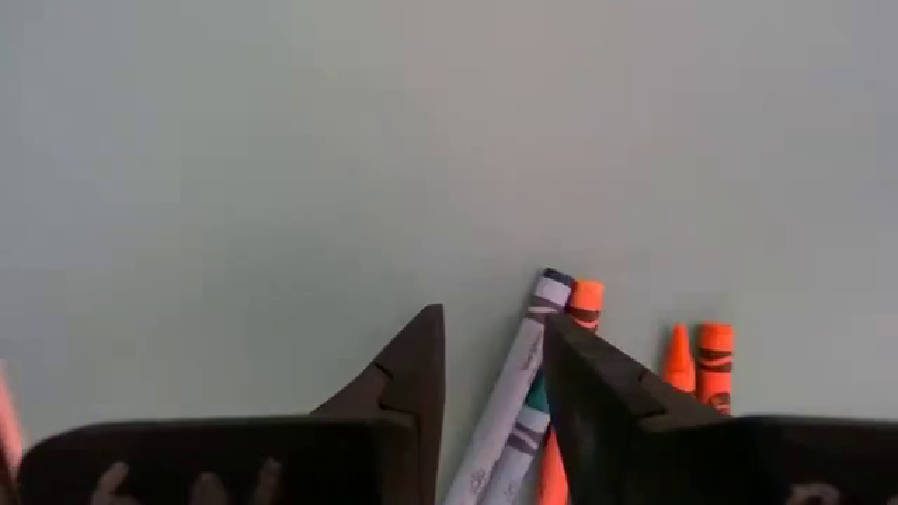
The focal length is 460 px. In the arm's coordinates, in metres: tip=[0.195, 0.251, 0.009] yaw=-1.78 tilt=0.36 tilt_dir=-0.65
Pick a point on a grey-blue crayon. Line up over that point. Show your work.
Grey-blue crayon: pixel (522, 368)
Spot straight below the gripper: (490, 325)
Error right in the picture ~ 0.008 m
Error up in the picture ~ -0.012 m
Picture right, in the arm's axes = (cos(yaw), sin(yaw)) = (cos(-1.78), sin(-1.78)) = (-0.208, -0.978)
Picture up, in the arm's axes = (-sin(yaw), cos(yaw)) = (0.978, -0.208)
Move = error right * picture right + error up * picture up = 0.008 * (-0.208, -0.978) + (-0.012) * (0.978, -0.208) = (-0.013, -0.005) m
Target = tip + move = (0.195, 0.251) + (-0.013, -0.005) = (0.182, 0.246) m
Length of the move = sqrt((-0.013)**2 + (-0.005)**2) = 0.014 m
Lined up before moving (within 0.02 m)? 0.014 < 0.02, so yes
